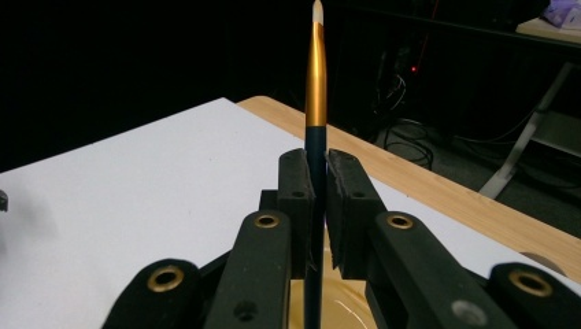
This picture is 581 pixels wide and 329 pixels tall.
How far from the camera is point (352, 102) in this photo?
1.58 m

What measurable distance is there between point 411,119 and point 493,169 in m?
0.57

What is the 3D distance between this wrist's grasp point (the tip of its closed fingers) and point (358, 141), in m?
0.42

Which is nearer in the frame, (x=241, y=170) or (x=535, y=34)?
(x=241, y=170)

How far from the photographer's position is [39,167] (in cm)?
41.2

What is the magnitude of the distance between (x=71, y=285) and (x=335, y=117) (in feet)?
4.85

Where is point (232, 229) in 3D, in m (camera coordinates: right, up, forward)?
(-0.064, -0.073, 0.331)

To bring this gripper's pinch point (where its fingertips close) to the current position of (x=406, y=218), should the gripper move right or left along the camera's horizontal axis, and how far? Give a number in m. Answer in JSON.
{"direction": "right", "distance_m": 0.019}

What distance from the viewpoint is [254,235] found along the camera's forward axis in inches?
2.61

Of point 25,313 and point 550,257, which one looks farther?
point 550,257

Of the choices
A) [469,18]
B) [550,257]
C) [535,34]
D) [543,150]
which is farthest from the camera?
[543,150]

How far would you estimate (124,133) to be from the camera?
19.15 inches

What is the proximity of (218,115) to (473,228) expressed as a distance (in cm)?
42.8

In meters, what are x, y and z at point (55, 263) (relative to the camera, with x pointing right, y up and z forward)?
(-0.232, -0.099, 0.293)

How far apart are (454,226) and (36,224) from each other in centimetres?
47.2

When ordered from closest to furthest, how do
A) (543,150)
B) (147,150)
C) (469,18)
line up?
1. (147,150)
2. (469,18)
3. (543,150)

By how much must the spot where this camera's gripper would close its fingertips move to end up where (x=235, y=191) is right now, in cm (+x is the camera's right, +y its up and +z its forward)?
(-7.9, -2.8, 26.9)

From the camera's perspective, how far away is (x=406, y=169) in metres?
0.46

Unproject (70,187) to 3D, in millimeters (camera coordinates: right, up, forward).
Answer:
(-283, -30, 381)

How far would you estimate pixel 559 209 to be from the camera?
55.78 inches

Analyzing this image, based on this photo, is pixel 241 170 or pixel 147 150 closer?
pixel 241 170

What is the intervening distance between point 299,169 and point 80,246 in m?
0.32

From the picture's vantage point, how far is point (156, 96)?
1123 millimetres

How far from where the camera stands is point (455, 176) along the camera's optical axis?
1.57 meters

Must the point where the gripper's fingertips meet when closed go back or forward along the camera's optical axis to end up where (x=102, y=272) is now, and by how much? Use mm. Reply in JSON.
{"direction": "forward", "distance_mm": 174}

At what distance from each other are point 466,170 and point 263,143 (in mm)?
1514

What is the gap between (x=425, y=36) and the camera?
5.742ft
